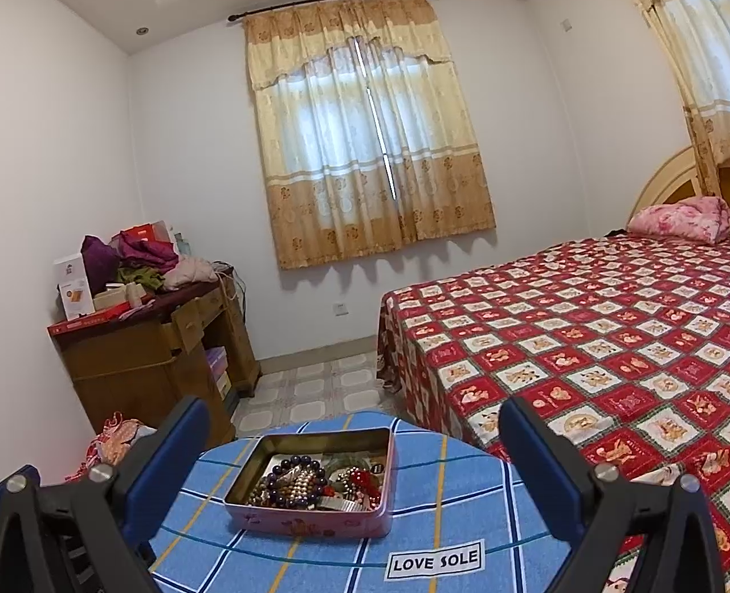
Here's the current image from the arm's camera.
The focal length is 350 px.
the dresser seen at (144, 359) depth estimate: 1.12m.
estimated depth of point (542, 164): 2.28m.
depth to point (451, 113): 2.13m.
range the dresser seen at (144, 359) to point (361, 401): 1.11m.
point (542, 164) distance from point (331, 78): 1.65m.
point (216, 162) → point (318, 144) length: 0.69m.
